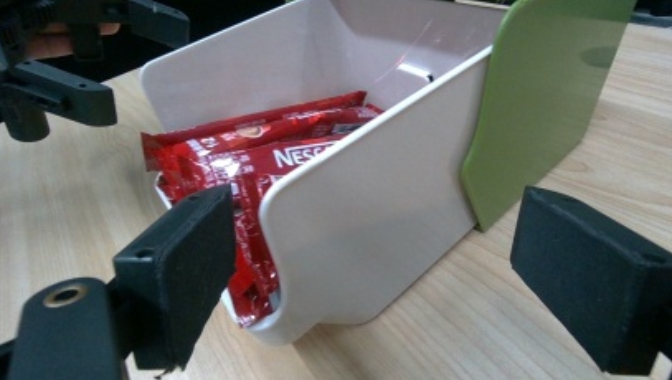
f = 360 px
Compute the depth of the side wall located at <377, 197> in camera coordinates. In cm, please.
About 13.2 centimeters.
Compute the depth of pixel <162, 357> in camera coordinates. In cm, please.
About 6.5 centimeters.
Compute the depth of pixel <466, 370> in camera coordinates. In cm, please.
About 15.8 centimeters.
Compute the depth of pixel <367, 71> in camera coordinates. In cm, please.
About 24.0 centimeters.
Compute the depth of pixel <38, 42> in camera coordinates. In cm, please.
About 23.7 centimeters.
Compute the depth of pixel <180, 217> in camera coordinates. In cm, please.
About 7.5 centimeters.
